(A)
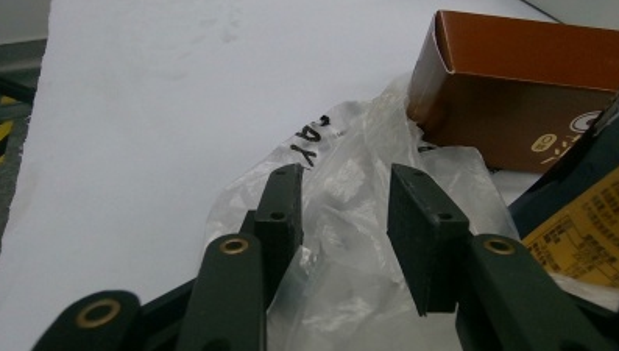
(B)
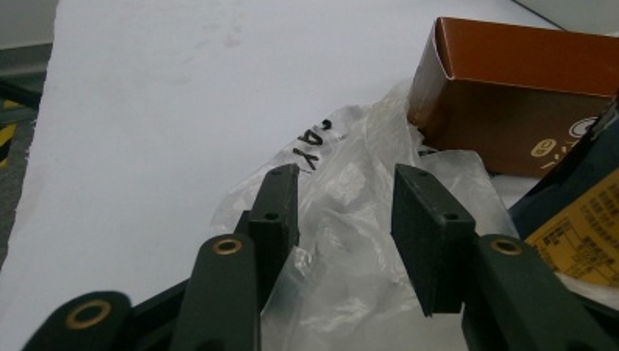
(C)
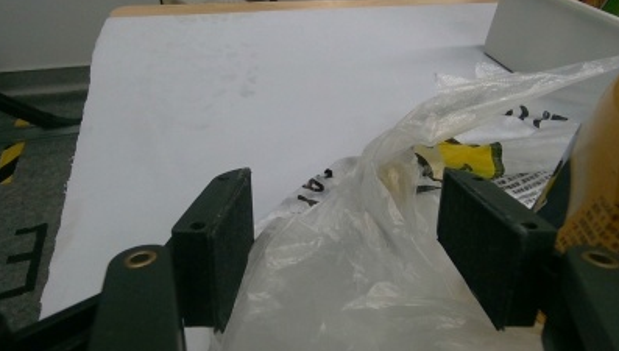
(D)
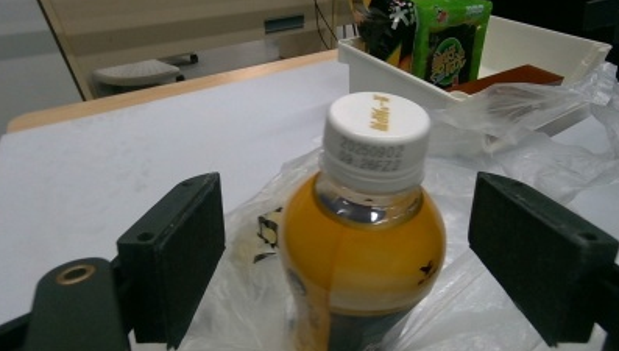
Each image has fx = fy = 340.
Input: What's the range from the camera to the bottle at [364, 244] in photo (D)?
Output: 0.104 meters
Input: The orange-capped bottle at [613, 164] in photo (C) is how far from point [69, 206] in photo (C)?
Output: 0.231 meters
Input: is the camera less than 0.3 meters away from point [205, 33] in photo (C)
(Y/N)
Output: N
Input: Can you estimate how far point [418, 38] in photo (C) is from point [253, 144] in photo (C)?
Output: 0.269 meters
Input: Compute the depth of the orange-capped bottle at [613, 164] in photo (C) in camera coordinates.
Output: 0.073 meters
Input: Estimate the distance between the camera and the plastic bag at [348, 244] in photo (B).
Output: 0.126 meters
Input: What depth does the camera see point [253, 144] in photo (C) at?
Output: 0.238 meters
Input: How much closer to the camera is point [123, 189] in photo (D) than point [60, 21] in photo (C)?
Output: 0.833 meters
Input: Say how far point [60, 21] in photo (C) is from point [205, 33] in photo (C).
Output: 1.153 meters
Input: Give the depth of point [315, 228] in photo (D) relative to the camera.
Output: 0.109 meters
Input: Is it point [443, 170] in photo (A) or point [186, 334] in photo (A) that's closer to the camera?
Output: point [186, 334] in photo (A)
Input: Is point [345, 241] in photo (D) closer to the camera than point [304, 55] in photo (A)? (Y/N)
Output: Y
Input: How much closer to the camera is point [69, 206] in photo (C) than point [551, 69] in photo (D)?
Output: 0.280 meters
